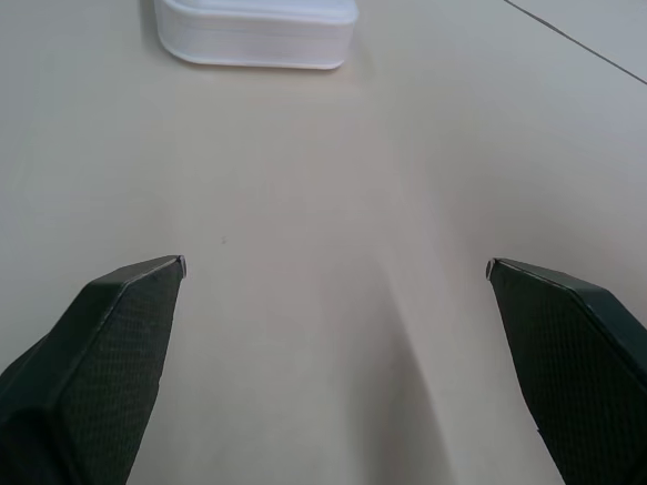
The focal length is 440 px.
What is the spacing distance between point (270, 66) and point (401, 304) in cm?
11.5

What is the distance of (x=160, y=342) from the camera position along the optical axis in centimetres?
8.4

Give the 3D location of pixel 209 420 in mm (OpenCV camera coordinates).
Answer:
(-27, 42, 101)

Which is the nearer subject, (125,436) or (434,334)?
(125,436)

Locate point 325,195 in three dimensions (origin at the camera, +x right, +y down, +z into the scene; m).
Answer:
(0.001, -0.016, 0.153)

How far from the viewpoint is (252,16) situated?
161 mm

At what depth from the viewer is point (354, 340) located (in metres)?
0.12

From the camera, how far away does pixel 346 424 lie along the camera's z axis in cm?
11.0

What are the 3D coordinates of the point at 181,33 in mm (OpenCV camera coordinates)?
(-53, -79, 163)

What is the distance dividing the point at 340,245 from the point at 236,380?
0.05 metres

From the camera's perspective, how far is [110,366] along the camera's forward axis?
6.4 cm

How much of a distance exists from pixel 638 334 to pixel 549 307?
0.01 m

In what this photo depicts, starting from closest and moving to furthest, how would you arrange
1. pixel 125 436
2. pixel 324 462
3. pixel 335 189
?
1. pixel 125 436
2. pixel 324 462
3. pixel 335 189

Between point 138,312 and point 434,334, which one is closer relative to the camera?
point 138,312

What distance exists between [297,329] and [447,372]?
44 mm

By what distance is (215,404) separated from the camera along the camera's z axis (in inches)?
4.08

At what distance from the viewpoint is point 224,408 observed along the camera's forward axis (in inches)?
4.08

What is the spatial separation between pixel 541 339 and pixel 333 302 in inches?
2.47

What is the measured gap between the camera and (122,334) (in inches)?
2.67

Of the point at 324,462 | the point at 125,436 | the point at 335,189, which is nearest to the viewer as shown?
the point at 125,436

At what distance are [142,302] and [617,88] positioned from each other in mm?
302

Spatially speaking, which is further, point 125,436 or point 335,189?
point 335,189

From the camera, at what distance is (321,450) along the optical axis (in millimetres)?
105
